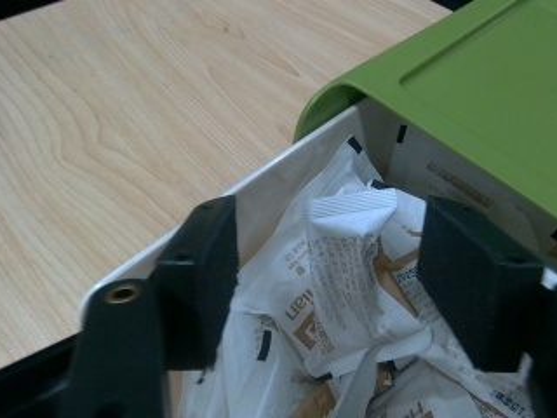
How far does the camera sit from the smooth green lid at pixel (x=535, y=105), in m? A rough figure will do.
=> about 0.11 m
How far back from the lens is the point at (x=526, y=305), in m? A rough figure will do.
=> about 0.07 m
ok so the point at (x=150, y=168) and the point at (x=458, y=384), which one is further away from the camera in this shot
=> the point at (x=150, y=168)
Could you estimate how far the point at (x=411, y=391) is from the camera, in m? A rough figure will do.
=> about 0.12 m
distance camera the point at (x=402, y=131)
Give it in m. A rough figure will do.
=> about 0.15 m
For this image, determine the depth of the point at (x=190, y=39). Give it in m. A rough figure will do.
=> about 0.34 m
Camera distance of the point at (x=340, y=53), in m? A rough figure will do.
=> about 0.33 m
